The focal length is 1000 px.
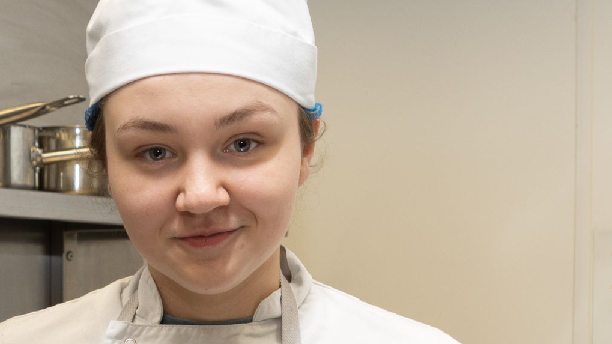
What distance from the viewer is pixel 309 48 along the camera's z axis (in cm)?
112

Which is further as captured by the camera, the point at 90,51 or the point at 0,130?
the point at 0,130

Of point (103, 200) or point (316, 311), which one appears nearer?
point (316, 311)

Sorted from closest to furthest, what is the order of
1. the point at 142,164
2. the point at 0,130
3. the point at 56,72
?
the point at 142,164
the point at 0,130
the point at 56,72

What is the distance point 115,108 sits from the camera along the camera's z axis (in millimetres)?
1039

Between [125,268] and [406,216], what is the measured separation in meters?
0.68

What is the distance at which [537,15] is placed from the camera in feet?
7.58

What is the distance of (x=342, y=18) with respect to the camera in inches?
100

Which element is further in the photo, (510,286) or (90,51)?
(510,286)

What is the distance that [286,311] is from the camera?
1158 mm

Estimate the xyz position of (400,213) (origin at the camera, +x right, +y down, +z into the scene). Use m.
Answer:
(0.22, 0.10, 2.43)

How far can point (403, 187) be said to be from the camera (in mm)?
2426

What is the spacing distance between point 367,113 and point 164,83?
151cm

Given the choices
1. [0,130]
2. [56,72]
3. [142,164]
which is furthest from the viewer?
[56,72]

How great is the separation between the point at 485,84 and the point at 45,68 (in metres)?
1.00

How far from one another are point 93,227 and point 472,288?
88cm

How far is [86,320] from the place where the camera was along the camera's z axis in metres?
1.20

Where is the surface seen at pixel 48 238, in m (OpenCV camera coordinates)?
(-0.56, 0.14, 2.12)

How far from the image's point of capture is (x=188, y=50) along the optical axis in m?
1.02

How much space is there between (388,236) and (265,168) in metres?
1.46

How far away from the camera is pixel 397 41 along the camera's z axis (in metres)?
2.47

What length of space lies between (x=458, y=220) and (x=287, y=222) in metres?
1.33

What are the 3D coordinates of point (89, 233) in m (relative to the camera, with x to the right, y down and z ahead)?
(-0.48, 0.14, 2.19)
